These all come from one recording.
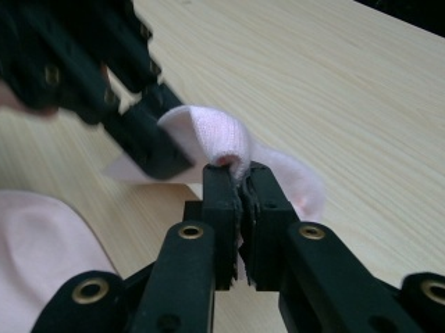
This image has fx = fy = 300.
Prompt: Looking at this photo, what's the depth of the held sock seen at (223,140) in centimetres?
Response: In this image, the depth of the held sock seen at (223,140) is roughly 10.0cm.

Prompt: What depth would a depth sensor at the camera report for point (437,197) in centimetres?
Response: Point (437,197) appears at a camera distance of 24.4cm.

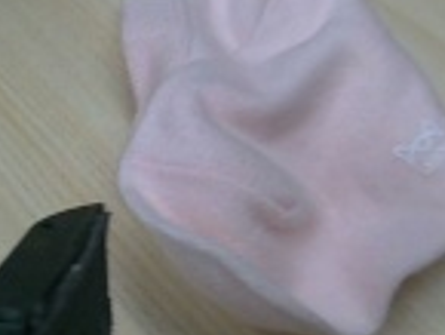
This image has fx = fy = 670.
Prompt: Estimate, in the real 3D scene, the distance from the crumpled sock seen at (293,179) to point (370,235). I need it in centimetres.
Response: The distance separating the crumpled sock seen at (293,179) and point (370,235) is roughly 2.2cm.

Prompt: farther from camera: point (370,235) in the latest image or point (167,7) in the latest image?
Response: Out of point (370,235) in the latest image and point (167,7) in the latest image, the one further from the camera is point (167,7) in the latest image.

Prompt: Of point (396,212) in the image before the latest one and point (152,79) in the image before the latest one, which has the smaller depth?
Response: Depth-wise, of point (396,212) in the image before the latest one and point (152,79) in the image before the latest one, the nearer is point (152,79) in the image before the latest one.

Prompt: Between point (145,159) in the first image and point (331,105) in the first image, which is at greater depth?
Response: Comparing point (331,105) in the first image and point (145,159) in the first image, the more distant object is point (331,105) in the first image.

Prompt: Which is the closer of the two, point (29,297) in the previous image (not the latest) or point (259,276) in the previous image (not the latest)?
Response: Between point (29,297) in the previous image (not the latest) and point (259,276) in the previous image (not the latest), the one closer to the camera is point (259,276) in the previous image (not the latest).

